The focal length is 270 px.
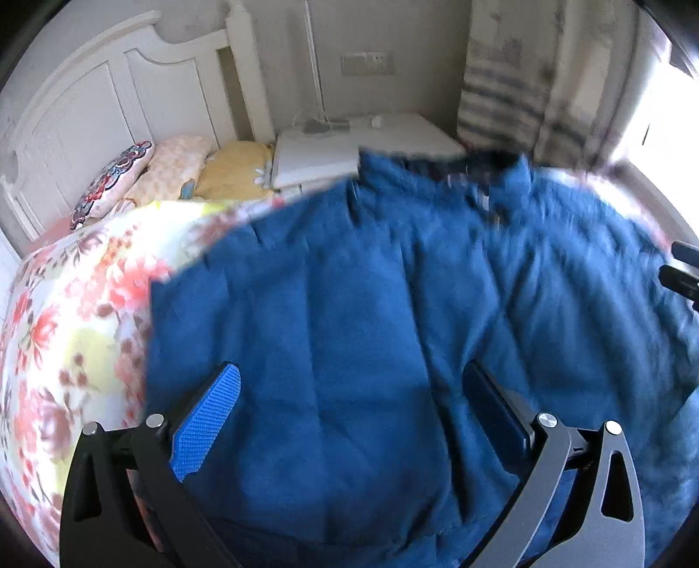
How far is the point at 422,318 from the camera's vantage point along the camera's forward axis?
0.157m

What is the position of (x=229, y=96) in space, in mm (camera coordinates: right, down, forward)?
(-394, -618, 637)

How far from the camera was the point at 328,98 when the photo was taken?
746 millimetres

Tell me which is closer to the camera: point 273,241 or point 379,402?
point 379,402

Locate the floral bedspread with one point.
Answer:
(79, 315)

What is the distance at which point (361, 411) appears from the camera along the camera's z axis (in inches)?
4.98

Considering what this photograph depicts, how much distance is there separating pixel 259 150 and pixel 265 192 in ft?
0.773

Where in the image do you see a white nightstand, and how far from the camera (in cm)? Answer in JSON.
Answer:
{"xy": [350, 144], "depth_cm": 66.1}

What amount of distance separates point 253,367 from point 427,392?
0.095 meters

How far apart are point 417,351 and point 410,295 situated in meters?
0.038

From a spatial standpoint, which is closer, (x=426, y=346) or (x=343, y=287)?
(x=426, y=346)

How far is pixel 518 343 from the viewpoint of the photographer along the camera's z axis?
5.58 inches

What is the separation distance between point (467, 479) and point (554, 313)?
12.4 cm

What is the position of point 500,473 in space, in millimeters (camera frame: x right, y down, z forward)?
(75, 94, 97)

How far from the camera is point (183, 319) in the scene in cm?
14.7

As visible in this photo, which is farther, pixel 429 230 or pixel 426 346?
pixel 429 230

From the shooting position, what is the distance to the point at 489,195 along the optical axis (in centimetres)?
21.2

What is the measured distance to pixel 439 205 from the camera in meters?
0.212

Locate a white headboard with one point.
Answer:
[88, 109]

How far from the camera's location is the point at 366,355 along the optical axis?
145 mm
